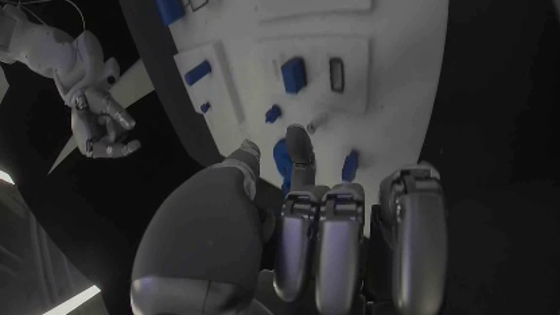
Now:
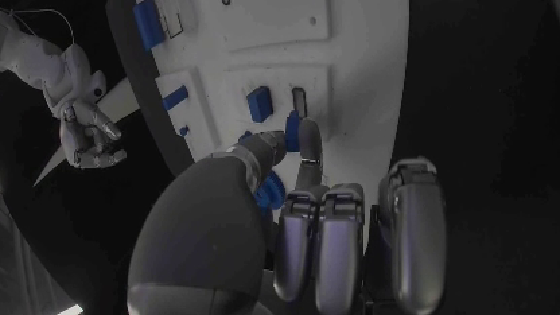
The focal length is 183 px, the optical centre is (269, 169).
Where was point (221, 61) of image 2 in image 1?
[249, 33]
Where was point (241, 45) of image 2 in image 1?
[274, 14]
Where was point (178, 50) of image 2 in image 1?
[200, 25]
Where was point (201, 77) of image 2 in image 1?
[225, 51]
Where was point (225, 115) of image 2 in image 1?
[251, 89]
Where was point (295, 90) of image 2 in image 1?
[332, 61]
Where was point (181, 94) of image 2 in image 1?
[202, 70]
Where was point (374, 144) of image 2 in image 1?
[411, 120]
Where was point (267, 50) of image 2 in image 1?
[302, 20]
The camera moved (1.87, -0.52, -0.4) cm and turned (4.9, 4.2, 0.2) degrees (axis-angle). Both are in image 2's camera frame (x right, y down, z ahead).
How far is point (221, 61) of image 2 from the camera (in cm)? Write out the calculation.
In image 1: (249, 33)
Lens distortion: too large to triangulate
Depth ≈ 18.8 cm
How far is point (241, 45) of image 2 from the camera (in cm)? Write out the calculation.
In image 1: (274, 14)
Lens distortion: too large to triangulate
Depth ≈ 14.8 cm
